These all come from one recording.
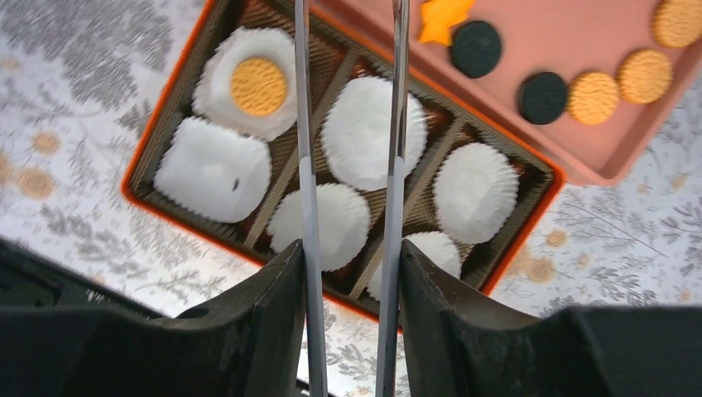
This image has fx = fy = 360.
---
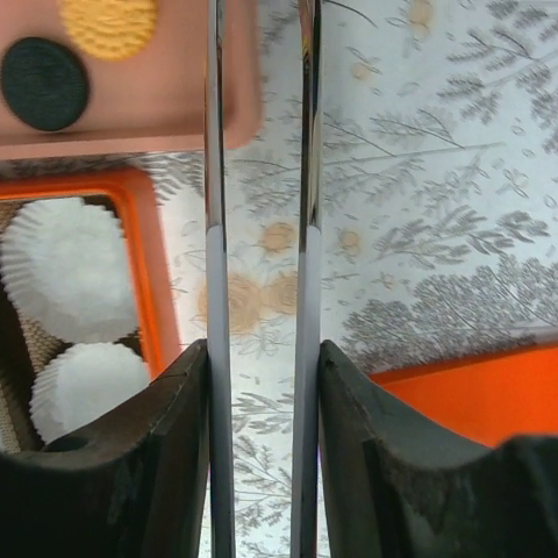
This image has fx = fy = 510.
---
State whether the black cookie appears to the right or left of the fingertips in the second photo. left
